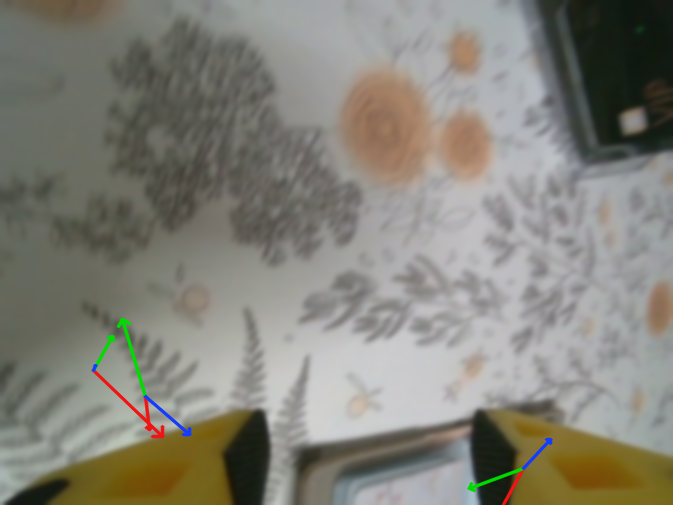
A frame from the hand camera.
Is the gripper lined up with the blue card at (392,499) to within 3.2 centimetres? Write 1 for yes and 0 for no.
0
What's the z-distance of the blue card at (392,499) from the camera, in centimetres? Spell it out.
seventeen centimetres
